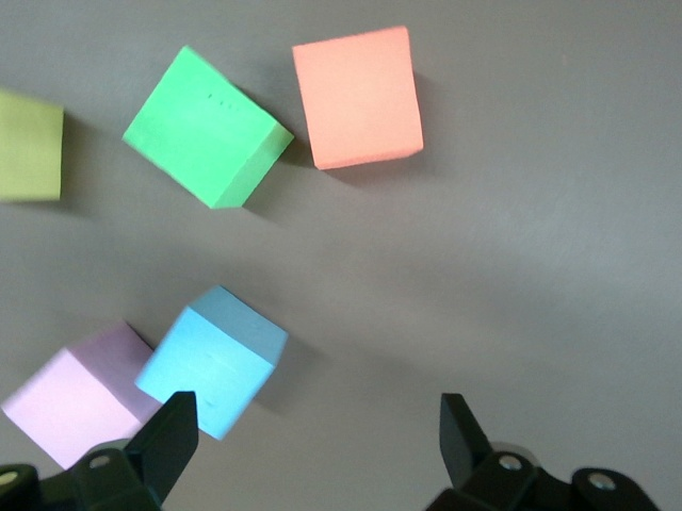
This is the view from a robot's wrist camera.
In this photo, which edge of the light blue matte foam cube at 221,350 faces toward the orange block at 356,79: left or right?
Right

If this image were projected onto a thin screen and watched from in front of the screen, would the light blue matte foam cube at 221,350 appear to the left or right of the orange block at 356,79?
Left

